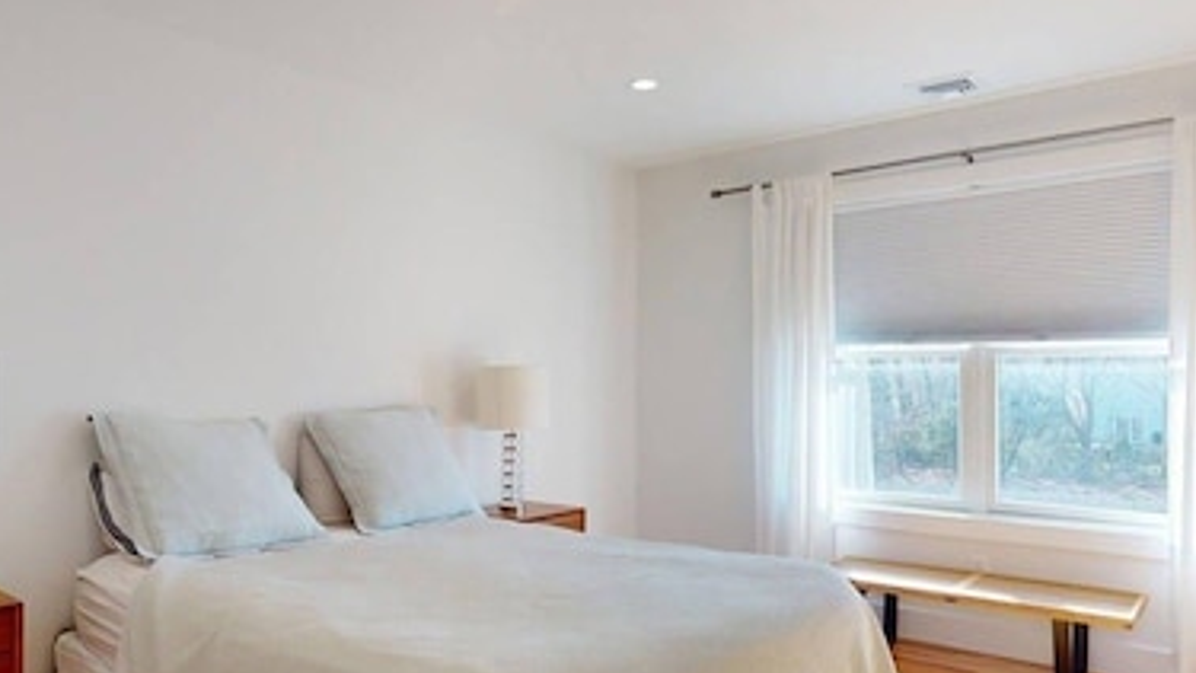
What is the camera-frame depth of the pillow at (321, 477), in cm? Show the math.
Edge pixels: (299, 429), (350, 527)
True size across the view ≈ 43.7 cm
Size in the image = sqrt((350 - 299)^2 + (527 - 429)^2) = 110 px
Focal length ≈ 880 px
Distance = focal length * true size / size in the image = 880 * 43.7 / 110 = 349.6 cm
